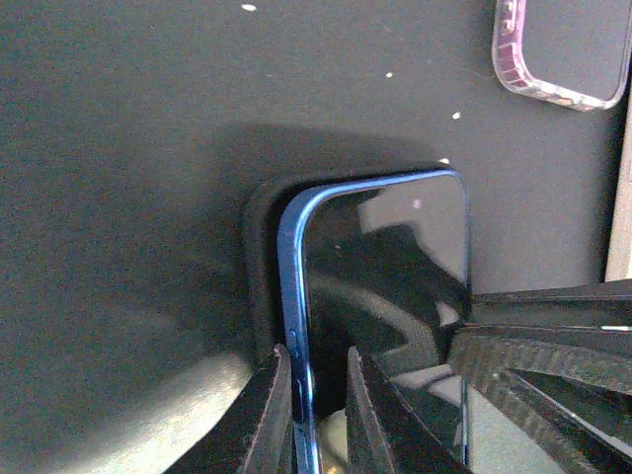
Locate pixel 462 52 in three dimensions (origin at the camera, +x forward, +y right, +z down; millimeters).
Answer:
(135, 51, -66)

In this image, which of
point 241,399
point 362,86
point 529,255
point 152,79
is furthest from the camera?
point 529,255

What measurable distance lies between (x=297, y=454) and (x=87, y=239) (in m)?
0.073

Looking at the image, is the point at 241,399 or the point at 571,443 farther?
the point at 571,443

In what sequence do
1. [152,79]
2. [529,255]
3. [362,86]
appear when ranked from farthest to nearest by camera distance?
[529,255] → [362,86] → [152,79]

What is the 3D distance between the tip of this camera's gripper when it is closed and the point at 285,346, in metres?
0.011

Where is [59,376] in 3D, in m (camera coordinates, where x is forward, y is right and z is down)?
(0.089, -0.059, 0.032)

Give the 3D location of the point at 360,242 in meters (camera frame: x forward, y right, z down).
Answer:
(0.097, 0.011, 0.001)

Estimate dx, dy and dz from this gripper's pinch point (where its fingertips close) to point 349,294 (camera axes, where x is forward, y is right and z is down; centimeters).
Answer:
(0.1, 0.7, -2.0)

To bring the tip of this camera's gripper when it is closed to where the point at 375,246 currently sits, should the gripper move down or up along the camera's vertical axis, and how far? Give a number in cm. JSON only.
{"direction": "up", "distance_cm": 3.1}

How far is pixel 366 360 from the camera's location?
0.278 feet

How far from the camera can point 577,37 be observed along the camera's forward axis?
0.504 feet

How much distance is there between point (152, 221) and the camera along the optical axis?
0.309ft

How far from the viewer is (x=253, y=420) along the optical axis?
0.061 m

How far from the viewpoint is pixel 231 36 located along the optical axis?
0.098 m

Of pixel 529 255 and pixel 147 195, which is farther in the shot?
pixel 529 255

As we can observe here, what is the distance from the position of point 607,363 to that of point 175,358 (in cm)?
10.9

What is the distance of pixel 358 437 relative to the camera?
7.7 cm

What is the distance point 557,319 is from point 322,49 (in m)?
0.110

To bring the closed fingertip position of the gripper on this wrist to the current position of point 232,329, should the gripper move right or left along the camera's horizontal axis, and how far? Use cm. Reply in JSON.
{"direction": "left", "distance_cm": 2.4}

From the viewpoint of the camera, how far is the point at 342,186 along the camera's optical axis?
0.304 ft

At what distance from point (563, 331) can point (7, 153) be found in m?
0.142

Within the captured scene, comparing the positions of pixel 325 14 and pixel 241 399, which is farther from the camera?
pixel 325 14

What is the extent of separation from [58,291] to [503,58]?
15.6 centimetres

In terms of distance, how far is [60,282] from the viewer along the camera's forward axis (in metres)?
0.087

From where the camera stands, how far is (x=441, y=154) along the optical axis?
5.34 inches

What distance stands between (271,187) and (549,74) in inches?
4.66
